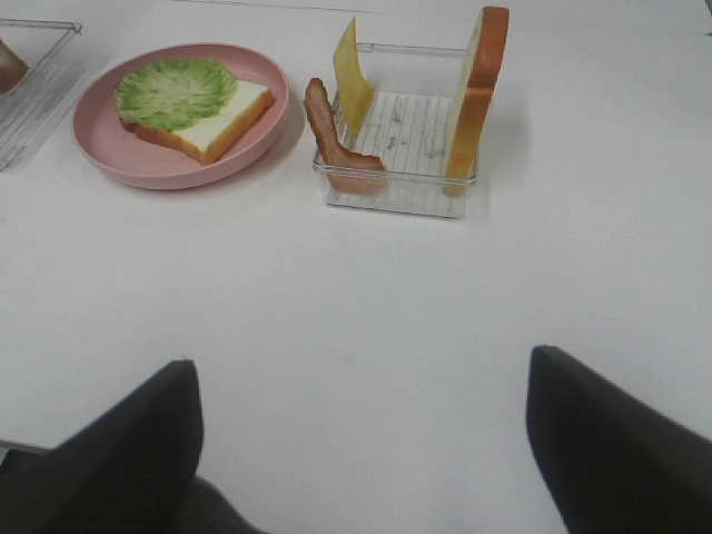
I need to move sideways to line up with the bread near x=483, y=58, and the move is 9.7cm right.
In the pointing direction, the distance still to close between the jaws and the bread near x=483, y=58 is 32.0cm.
